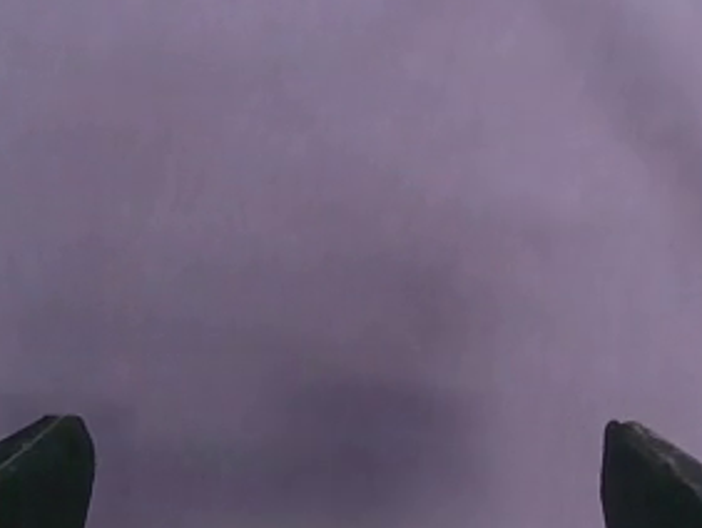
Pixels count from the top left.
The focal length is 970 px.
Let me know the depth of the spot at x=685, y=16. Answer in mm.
Approx. 187mm
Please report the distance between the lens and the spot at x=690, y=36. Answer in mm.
Approx. 187mm
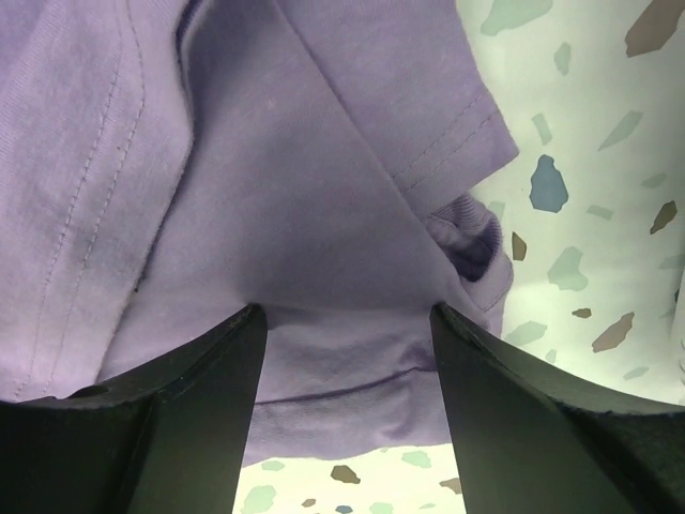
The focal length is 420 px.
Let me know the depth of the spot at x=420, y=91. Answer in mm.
Approx. 112mm
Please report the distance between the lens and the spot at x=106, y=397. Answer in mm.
Approx. 69mm
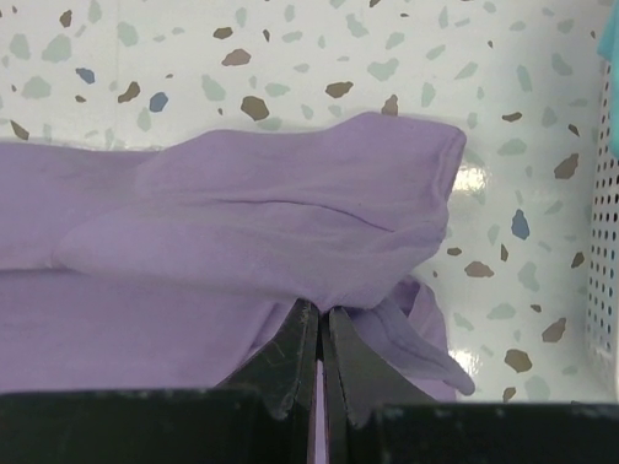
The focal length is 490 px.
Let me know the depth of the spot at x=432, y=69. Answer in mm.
Approx. 345mm
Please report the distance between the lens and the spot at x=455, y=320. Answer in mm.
Approx. 348mm
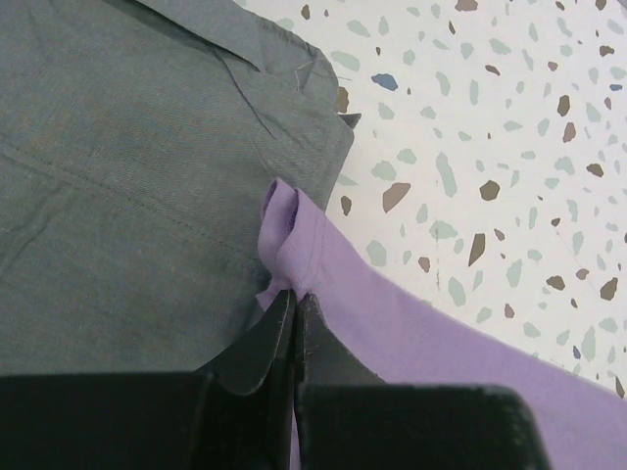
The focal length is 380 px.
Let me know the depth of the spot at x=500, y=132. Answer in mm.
Approx. 288mm
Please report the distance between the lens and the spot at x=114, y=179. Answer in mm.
Approx. 177mm
